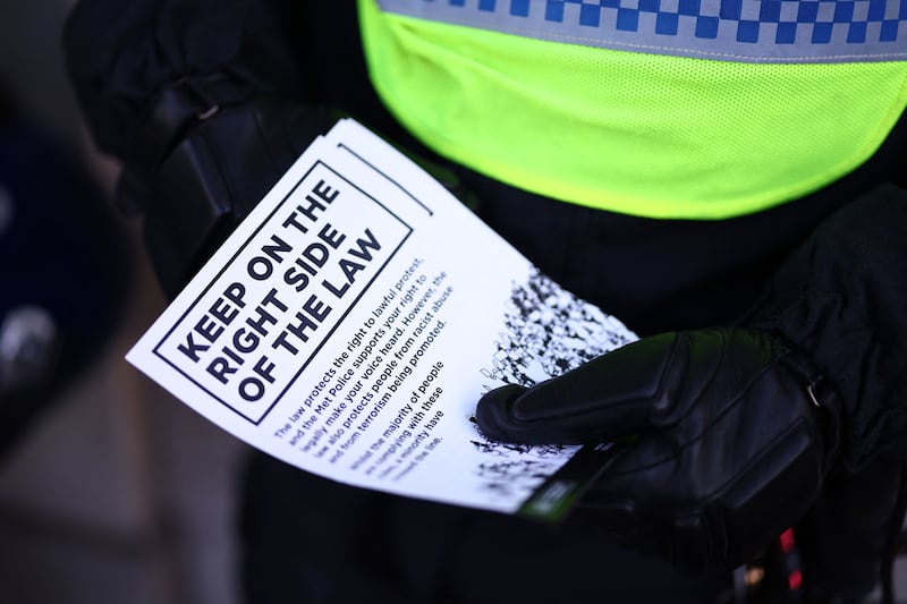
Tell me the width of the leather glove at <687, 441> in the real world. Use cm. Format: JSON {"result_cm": 10.5}
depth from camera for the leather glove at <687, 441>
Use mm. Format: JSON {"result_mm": 546}
